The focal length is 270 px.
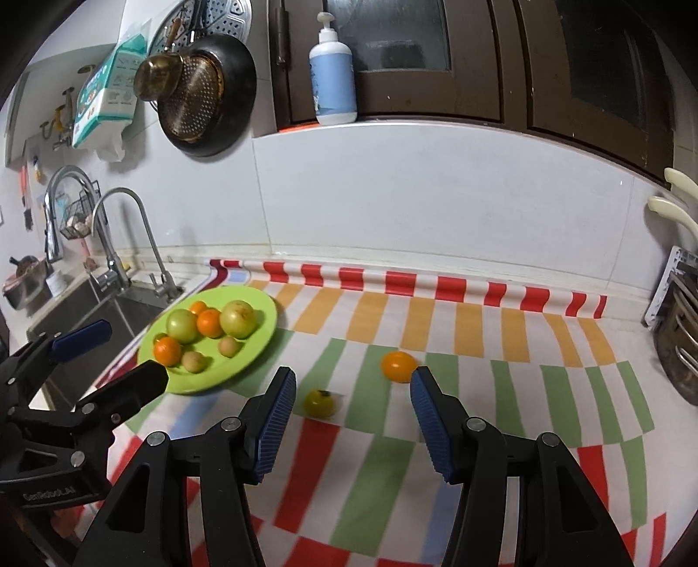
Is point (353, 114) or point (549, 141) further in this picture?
point (353, 114)

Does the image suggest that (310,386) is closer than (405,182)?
Yes

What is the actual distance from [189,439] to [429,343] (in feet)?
0.942

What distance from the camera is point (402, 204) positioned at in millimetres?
348

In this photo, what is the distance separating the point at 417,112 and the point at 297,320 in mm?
356

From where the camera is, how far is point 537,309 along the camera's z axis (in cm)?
34.0

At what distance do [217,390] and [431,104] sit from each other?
0.478 meters

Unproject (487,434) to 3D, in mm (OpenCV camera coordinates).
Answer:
(41, 41, 67)

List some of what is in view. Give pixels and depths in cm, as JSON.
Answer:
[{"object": "lime-green plate", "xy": [262, 345], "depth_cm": 30.3}, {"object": "small yellow-green tomato", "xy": [319, 404], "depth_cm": 23.1}, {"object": "striped cloth", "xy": [480, 393], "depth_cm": 24.6}]

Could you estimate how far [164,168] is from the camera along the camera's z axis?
16.10 inches

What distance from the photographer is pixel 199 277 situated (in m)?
0.510

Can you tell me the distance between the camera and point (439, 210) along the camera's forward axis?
0.337 metres

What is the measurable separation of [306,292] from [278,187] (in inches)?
6.84

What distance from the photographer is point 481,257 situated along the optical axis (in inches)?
13.94

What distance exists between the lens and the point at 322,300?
404mm

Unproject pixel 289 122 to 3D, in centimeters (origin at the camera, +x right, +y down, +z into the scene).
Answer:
(-10.7, -30.2, 37.6)

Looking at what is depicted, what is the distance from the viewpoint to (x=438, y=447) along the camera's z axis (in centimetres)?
7.4

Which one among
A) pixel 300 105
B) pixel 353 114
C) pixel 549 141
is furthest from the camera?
pixel 300 105
